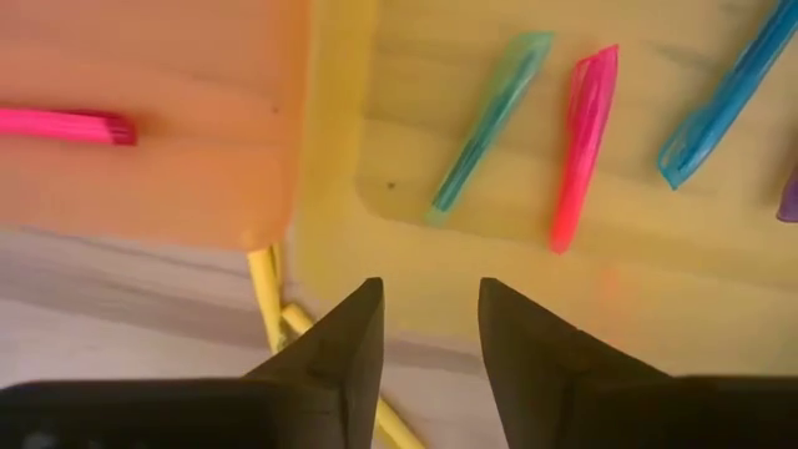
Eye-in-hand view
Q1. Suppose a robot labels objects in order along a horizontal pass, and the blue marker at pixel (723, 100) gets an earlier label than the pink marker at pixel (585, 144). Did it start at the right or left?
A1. Right.

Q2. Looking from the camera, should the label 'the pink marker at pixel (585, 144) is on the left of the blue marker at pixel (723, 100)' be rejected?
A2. No.

